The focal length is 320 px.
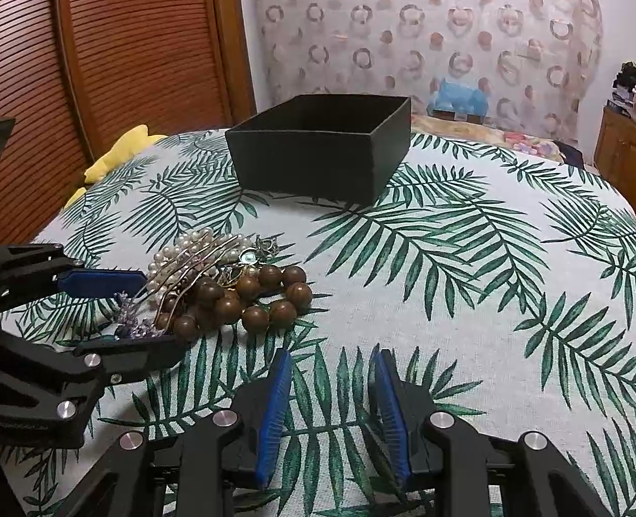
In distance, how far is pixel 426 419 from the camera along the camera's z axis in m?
0.074

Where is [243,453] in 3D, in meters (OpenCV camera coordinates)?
(-0.019, 0.048, 0.066)

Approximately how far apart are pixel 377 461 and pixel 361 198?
17.9 cm

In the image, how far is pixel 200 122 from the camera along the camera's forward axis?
1215mm

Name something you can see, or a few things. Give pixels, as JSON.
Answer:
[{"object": "slatted wooden wardrobe", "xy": [79, 54]}]

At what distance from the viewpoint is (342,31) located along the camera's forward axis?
1.707 m

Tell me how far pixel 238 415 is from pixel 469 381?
100mm

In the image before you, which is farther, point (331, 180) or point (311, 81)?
point (311, 81)

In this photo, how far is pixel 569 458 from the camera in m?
0.080

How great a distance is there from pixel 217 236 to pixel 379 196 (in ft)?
0.411

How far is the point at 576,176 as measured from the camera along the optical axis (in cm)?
25.5

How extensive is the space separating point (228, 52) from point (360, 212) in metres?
1.435

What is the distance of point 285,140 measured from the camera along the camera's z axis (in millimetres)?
225

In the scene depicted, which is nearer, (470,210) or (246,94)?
(470,210)

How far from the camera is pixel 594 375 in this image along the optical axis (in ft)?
0.342

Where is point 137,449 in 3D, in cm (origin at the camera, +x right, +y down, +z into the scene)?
(-4.7, 4.7, 5.9)

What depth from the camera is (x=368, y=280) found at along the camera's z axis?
6.91 inches

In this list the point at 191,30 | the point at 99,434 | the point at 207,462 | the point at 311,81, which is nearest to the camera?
the point at 207,462
